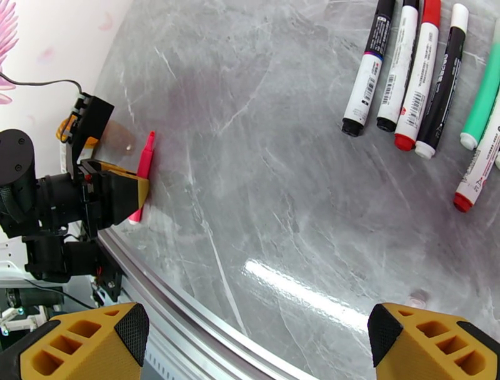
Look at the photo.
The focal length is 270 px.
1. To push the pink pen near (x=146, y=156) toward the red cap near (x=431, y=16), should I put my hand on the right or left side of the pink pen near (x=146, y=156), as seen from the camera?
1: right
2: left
2
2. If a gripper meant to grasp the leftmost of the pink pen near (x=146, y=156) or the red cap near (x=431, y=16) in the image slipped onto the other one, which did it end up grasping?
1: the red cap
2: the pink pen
1
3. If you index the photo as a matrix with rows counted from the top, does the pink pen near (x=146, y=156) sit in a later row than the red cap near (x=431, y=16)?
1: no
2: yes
2
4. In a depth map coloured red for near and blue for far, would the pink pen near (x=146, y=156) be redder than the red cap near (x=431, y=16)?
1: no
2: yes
1
